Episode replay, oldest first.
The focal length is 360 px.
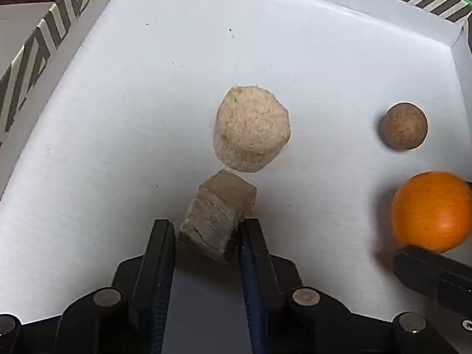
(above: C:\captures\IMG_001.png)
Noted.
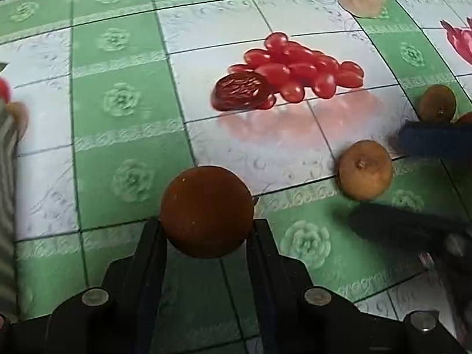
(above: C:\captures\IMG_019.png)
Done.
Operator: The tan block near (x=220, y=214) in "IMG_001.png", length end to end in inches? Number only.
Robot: 1.1
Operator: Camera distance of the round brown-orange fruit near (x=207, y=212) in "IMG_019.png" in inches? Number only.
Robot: 4.2
